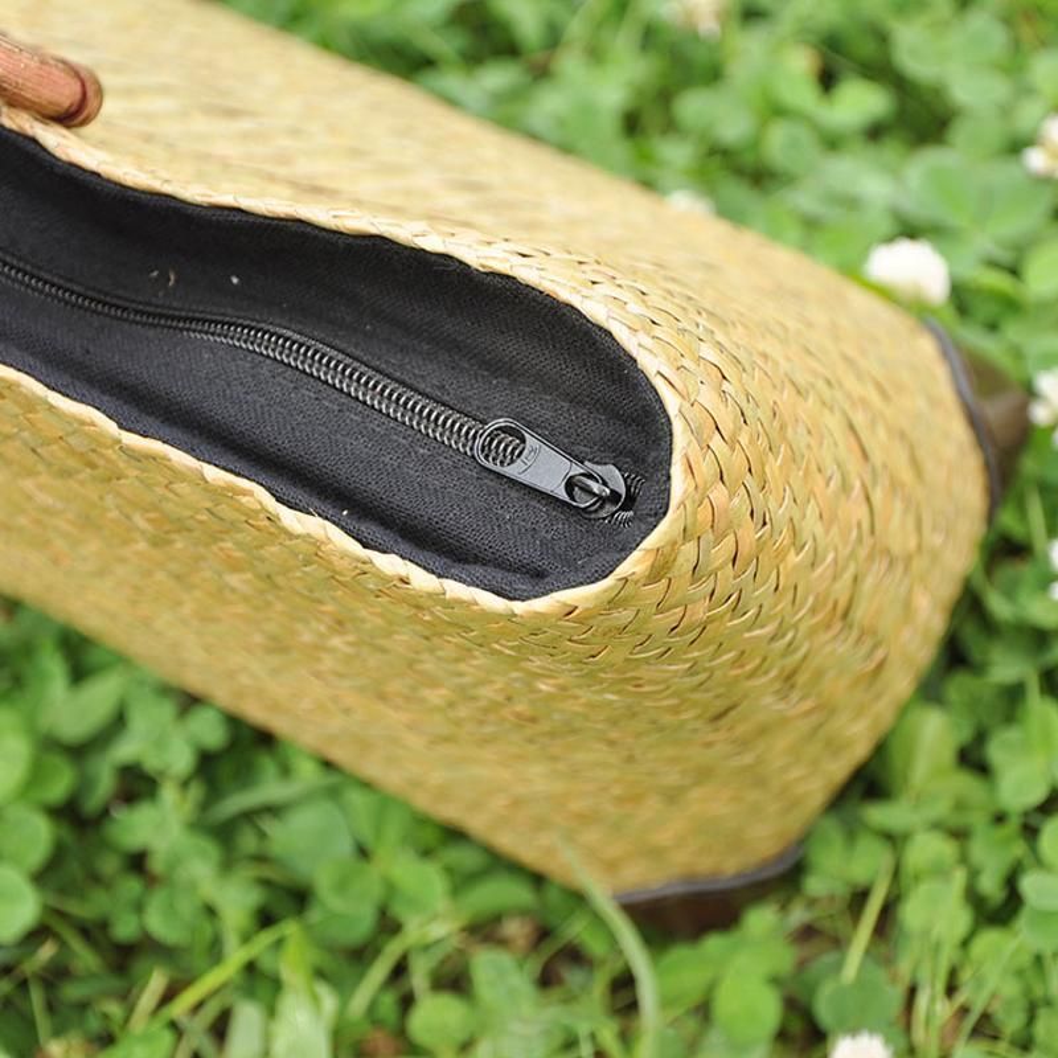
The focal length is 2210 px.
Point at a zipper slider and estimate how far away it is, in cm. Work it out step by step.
Location: (552, 470)
Edge pixels: (478, 435), (624, 503)
Apparent size = √((624 - 478)² + (503 - 435)²) = 161 px
Actual size ≈ 3.0 cm
Depth = focal length × actual size / apparent size = 2210 × 3.0 / 161 = 41.2 cm
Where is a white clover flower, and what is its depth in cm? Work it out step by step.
Location: (910, 270)
Edge pixels: (869, 254), (950, 287)
Apparent size = √((950 - 869)² + (287 - 254)²) = 87 px
Actual size ≈ 2.3 cm
Depth = focal length × actual size / apparent size = 2210 × 2.3 / 87 = 58.4 cm
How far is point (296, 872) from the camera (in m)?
0.571
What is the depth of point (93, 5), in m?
0.557
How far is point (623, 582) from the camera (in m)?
0.387
